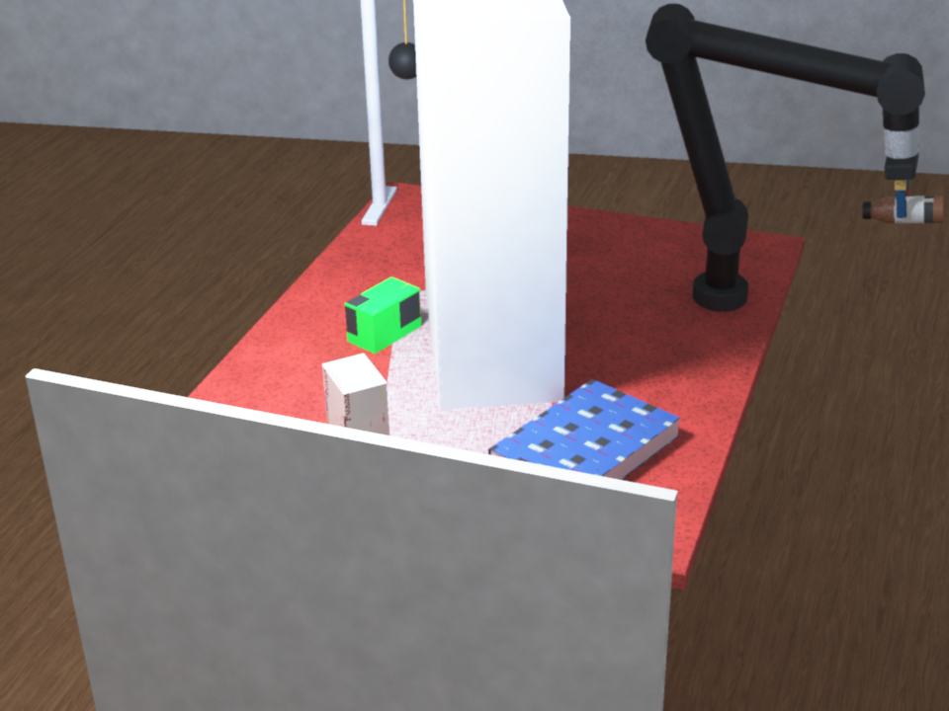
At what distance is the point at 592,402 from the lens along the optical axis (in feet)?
7.551

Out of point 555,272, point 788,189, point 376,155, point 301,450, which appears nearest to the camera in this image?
point 301,450

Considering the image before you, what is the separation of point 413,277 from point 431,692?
3.038 ft

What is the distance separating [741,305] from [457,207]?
67.2cm

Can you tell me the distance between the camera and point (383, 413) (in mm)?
2139

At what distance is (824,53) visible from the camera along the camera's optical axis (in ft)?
7.734

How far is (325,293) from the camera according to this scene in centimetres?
268.2

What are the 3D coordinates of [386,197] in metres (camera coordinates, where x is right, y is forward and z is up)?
(-0.179, 2.993, 0.321)

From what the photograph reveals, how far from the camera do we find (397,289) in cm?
253.2

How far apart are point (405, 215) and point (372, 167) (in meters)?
0.116

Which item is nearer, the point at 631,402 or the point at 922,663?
the point at 631,402

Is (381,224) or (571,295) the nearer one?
(571,295)

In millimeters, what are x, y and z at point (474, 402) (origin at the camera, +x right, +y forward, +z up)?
(-1, 2353, -75)

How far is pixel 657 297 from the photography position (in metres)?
2.647

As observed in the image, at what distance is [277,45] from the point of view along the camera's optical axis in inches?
204.41

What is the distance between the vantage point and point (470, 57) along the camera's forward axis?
2.052 m

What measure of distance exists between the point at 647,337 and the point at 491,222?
1.532ft
